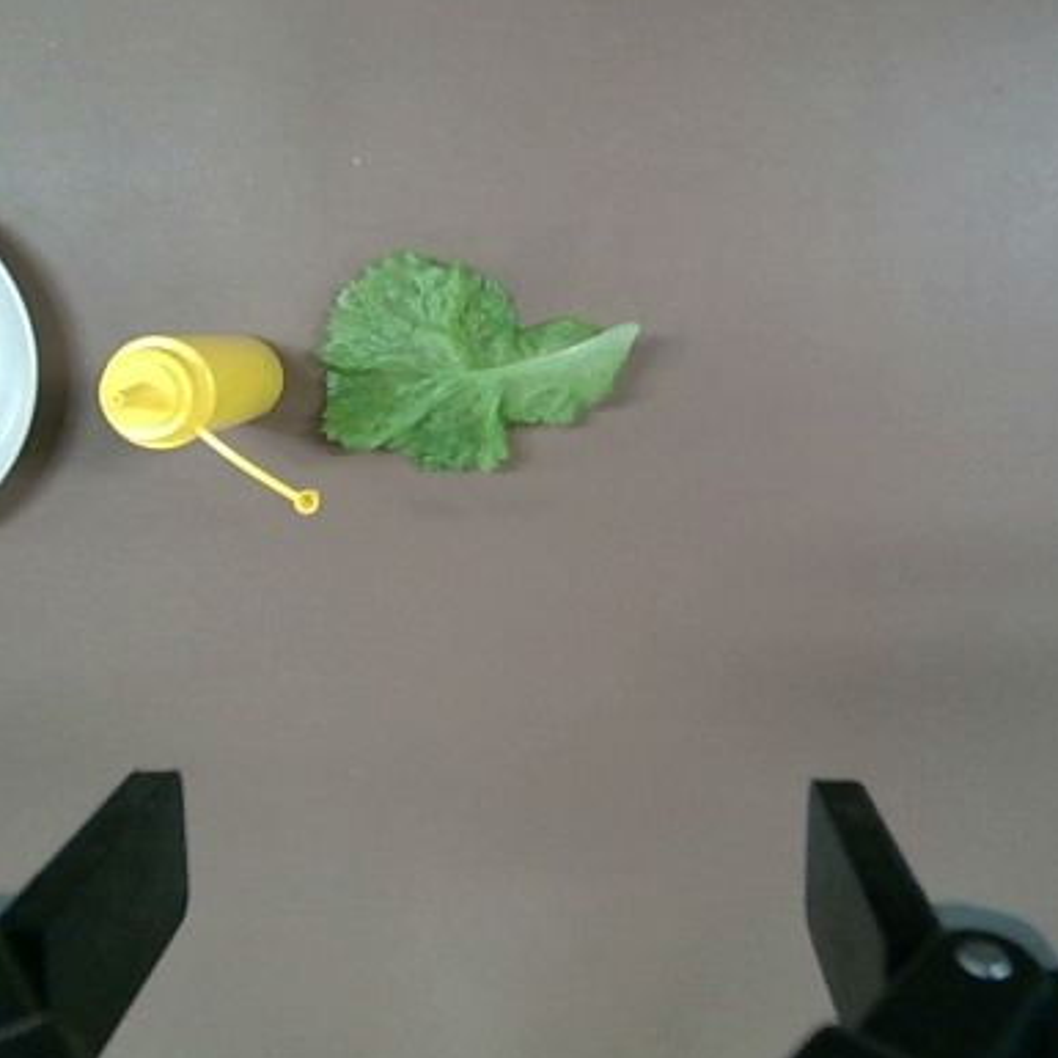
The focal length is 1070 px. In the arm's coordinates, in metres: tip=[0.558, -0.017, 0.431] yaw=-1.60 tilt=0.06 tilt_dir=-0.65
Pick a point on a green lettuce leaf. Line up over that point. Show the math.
Green lettuce leaf: at (432, 358)
Spot straight below the gripper: (522, 471)
Gap right in the picture: about -0.046 m
Gap up in the picture: about 0.064 m
Picture right, in the arm's axes = (cos(yaw), sin(yaw)) = (cos(-1.60), sin(-1.60)) = (-0.029, -1.000)
Picture up, in the arm's axes = (-sin(yaw), cos(yaw)) = (1.000, -0.029)
Move = gap right * picture right + gap up * picture up = -0.046 * (-0.029, -1.000) + 0.064 * (1.000, -0.029) = (0.065, 0.044) m
New position = tip + move = (0.558, -0.017) + (0.065, 0.044) = (0.623, 0.027) m
Length of the move = sqrt(0.065^2 + 0.044^2) = 0.078 m
Lined up before the move (within 0.02 m)? 0.078 >= 0.02, so no
